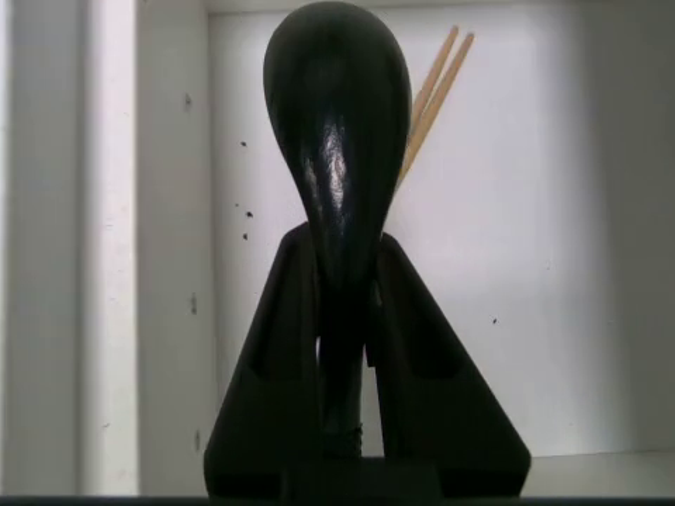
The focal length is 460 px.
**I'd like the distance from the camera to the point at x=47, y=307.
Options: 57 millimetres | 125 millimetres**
125 millimetres

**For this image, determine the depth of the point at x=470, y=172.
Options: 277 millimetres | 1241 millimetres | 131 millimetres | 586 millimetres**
277 millimetres

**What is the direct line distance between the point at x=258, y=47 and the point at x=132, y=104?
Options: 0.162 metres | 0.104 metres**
0.162 metres

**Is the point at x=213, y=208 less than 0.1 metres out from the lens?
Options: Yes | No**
No

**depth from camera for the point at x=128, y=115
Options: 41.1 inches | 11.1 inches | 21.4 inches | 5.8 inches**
5.8 inches

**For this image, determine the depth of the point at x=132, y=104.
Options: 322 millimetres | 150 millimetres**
150 millimetres

